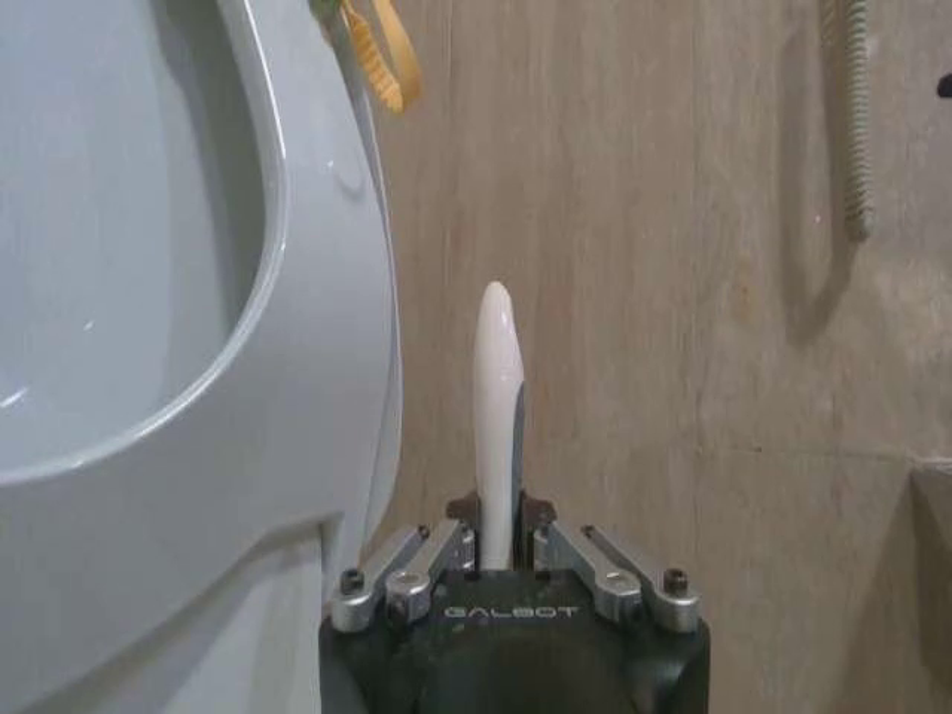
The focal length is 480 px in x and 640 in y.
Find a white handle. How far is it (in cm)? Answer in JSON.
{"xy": [499, 424], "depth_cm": 19.4}
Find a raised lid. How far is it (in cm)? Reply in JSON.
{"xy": [179, 298], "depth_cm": 24.9}
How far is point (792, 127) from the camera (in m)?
0.487
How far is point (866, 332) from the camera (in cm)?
45.5
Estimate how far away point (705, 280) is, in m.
0.515
